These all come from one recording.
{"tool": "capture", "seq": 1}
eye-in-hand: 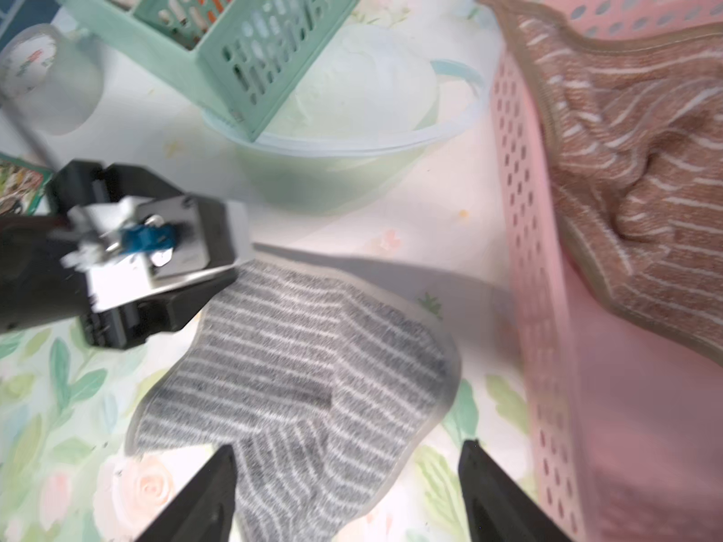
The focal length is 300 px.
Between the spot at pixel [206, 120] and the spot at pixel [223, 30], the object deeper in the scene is the spot at pixel [206, 120].
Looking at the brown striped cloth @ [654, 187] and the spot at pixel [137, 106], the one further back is the spot at pixel [137, 106].
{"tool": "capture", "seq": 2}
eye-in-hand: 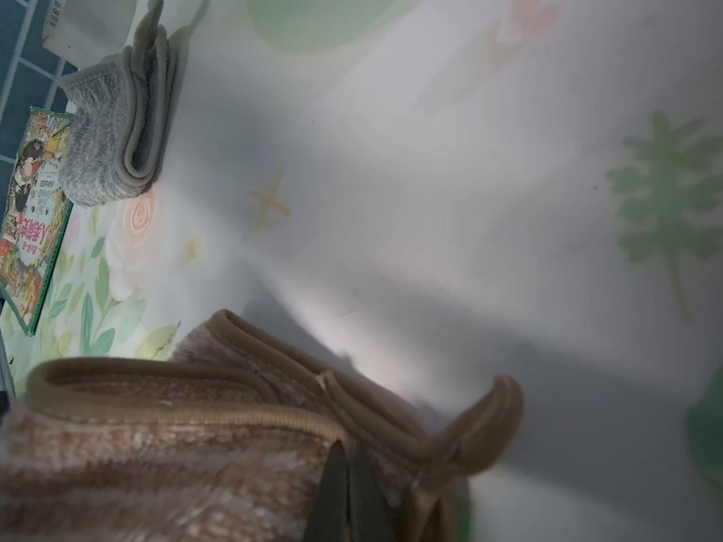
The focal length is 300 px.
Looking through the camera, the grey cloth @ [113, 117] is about 22.3 cm away.
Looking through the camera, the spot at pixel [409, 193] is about 11.2 cm away.
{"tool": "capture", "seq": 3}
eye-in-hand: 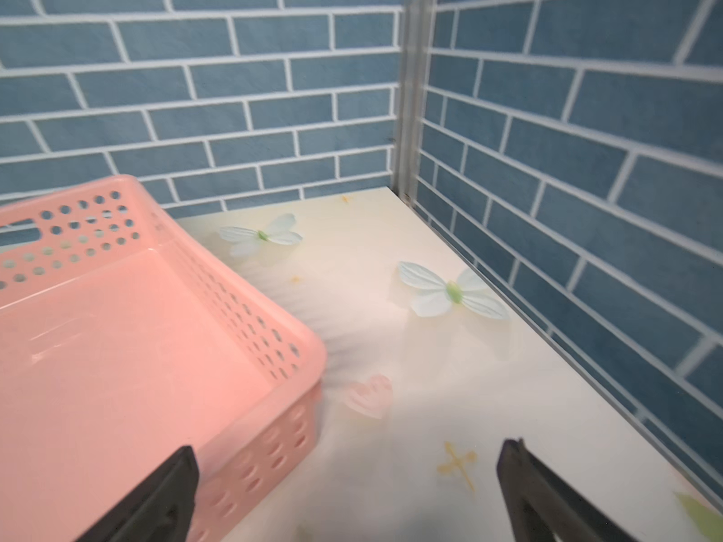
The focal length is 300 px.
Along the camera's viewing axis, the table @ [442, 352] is 25.3 cm out.
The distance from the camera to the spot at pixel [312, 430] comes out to 16.9 cm.
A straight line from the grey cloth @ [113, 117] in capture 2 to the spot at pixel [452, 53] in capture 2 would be 25.3 cm long.
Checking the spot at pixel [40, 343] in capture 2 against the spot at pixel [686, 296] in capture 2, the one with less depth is the spot at pixel [686, 296] in capture 2.
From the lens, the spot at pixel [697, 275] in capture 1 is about 20.9 cm away.
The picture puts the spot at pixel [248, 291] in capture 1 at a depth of 25.6 cm.
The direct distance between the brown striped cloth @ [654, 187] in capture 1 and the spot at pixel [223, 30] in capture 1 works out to 30.1 cm.
